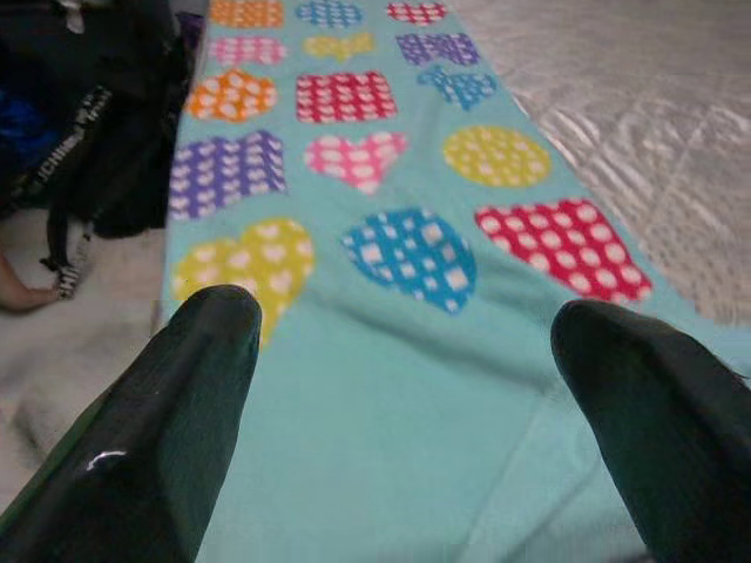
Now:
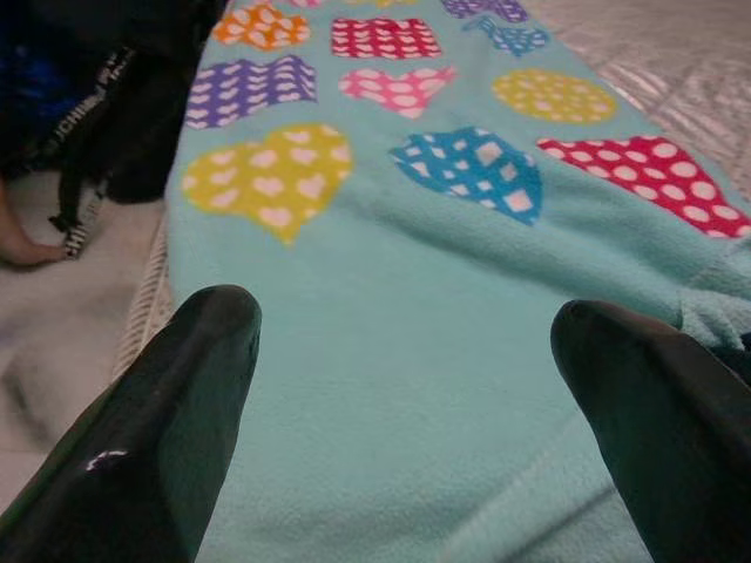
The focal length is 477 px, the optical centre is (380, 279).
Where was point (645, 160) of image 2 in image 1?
[569, 223]
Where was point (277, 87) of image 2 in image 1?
[248, 174]
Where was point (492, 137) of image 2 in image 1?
[435, 219]
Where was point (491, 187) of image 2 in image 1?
[433, 264]
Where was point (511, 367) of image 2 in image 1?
[441, 444]
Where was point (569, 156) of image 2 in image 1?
[504, 225]
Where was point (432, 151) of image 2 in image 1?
[385, 231]
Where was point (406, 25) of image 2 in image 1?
[365, 79]
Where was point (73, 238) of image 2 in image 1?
[65, 280]
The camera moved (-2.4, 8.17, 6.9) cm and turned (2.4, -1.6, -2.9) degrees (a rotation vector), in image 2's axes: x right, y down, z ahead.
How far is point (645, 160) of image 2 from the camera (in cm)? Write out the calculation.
In image 1: (569, 223)
Lens distortion: small
Corrected for the turn = (569, 223) rotated by (-2.4, 1.6, 2.9) degrees = (586, 253)
Disparity in y = 253 - 160 = 93 px
Pixels from centre = 253 - 279 = -26 px
Depth = (focal length · move down - pixels from centre · move ahead) / disparity = (477 · 8.17 - (-26) · 6.9) / 93 = (3897.09 - (-179.4)) / 93 = 4076.49 / 93 = 43.8 cm
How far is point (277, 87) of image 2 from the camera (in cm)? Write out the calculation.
In image 1: (248, 174)
Lens distortion: small
Corrected for the turn = (248, 174) rotated by (-2.4, 1.6, 2.9) degrees = (268, 189)
Disparity in y = 189 - 87 = 102 px
Pixels from centre = 189 - 279 = -90 px
Depth = (focal length · move down - pixels from centre · move ahead) / disparity = (477 · 8.17 - (-90) · 6.9) / 102 = (3897.09 - (-621)) / 102 = 4518.09 / 102 = 44.3 cm
